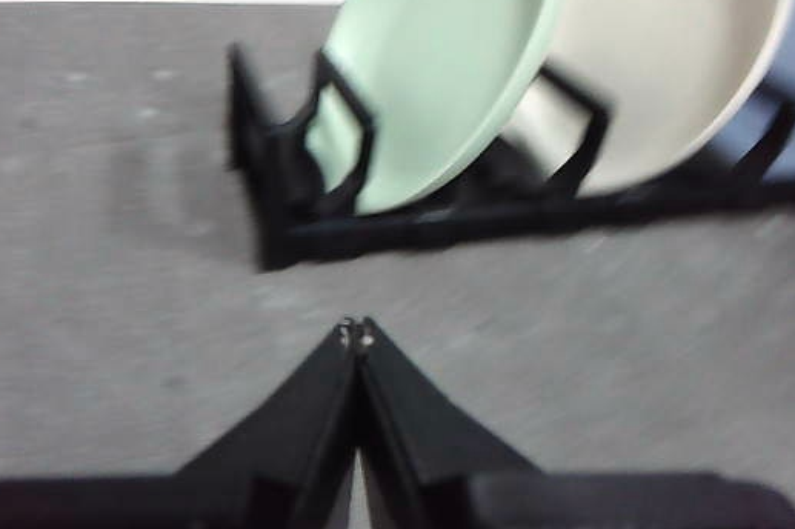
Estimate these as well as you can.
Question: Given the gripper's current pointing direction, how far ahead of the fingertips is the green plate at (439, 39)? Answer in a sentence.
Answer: The remaining forward travel before the fingers are even with the green plate at (439, 39) is 11.9 in.

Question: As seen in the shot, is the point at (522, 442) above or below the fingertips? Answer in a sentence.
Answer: In the shot, the point at (522, 442) is below the fingertips.

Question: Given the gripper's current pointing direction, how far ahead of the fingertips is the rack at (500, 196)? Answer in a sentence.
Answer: The remaining forward travel before the fingers are even with the rack at (500, 196) is 11.4 in.

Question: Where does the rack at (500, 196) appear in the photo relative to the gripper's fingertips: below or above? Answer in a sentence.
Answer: The rack at (500, 196) appears above the gripper's fingertips in the photo.

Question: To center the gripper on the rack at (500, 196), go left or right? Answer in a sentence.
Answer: Aligning the TCP with the rack at (500, 196) requires a shift to the right.

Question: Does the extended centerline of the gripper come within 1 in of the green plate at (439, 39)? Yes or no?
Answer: no

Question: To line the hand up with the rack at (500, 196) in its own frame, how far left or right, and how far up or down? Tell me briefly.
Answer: Move 3.4 in to the right and 2.9 in down.

